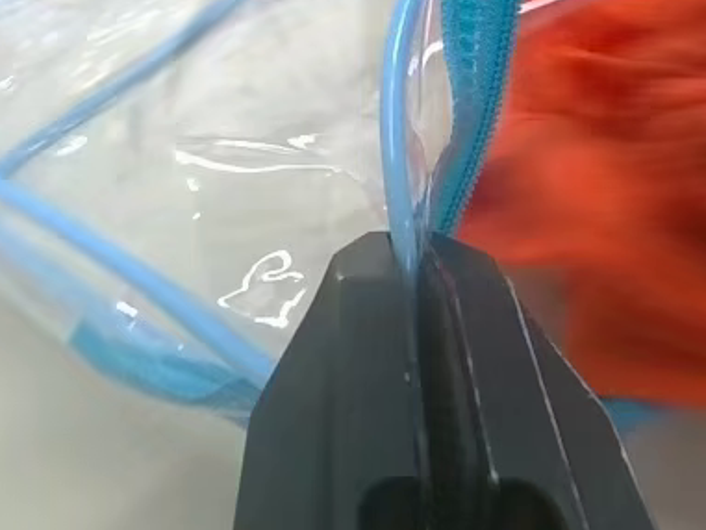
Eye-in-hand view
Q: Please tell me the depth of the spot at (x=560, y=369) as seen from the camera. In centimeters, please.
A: 6.8
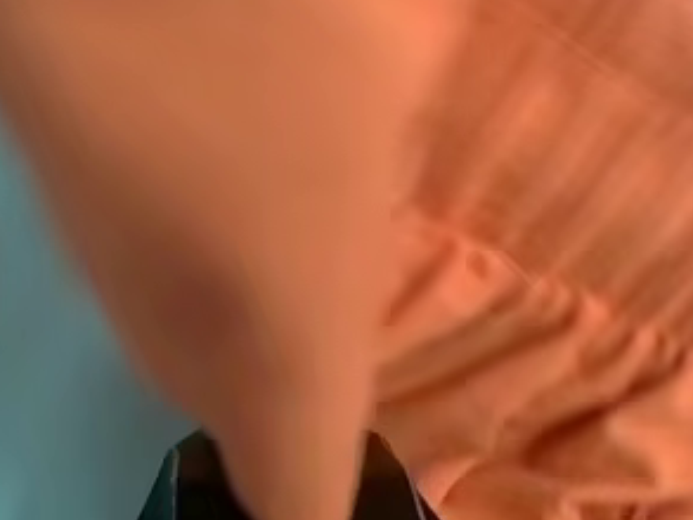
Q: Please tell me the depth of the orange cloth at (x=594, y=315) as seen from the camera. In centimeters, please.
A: 10.5
